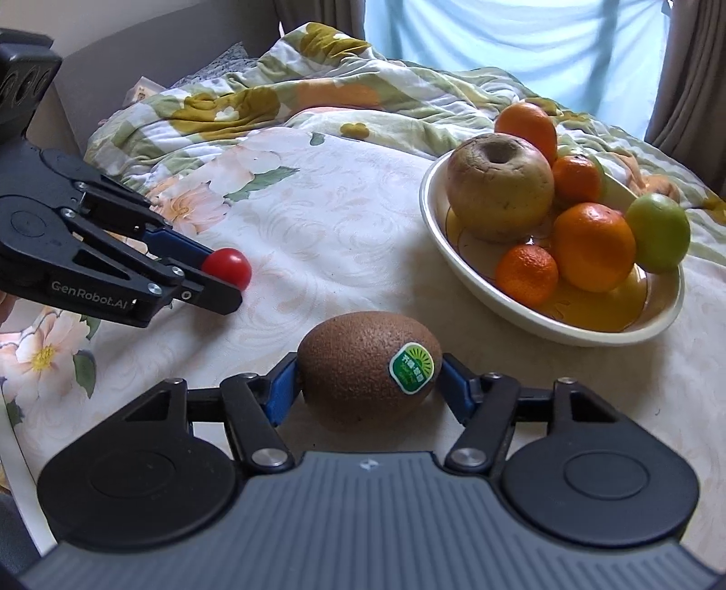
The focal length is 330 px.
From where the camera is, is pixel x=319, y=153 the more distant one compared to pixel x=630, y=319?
Yes
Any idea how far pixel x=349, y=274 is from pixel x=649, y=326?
Approximately 18 cm
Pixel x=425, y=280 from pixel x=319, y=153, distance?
Approximately 19 cm
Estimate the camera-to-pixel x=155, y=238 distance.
Approximately 17 cm
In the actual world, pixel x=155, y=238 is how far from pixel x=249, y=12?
Approximately 152 cm
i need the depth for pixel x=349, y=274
Approximately 20 cm
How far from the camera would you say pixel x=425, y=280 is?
Approximately 20 cm
